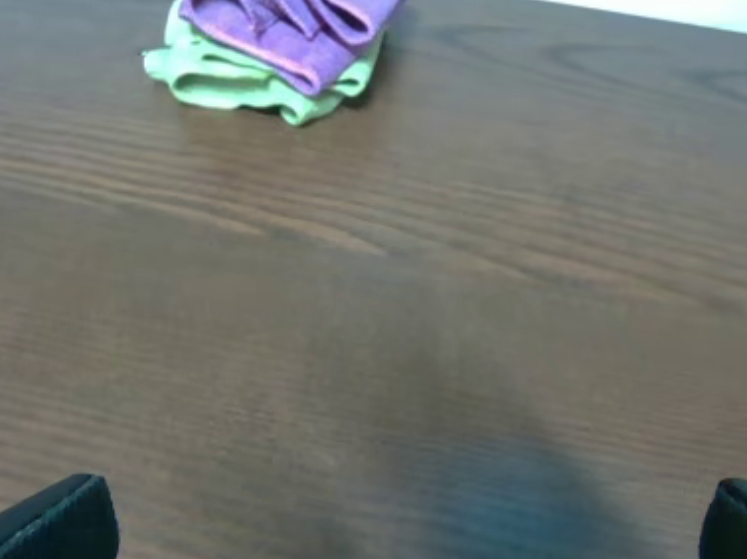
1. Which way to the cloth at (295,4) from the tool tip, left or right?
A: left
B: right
A: left
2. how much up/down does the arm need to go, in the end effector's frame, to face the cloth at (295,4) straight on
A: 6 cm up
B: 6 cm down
A: 6 cm up
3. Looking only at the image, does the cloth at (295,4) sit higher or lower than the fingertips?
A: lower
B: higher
B: higher
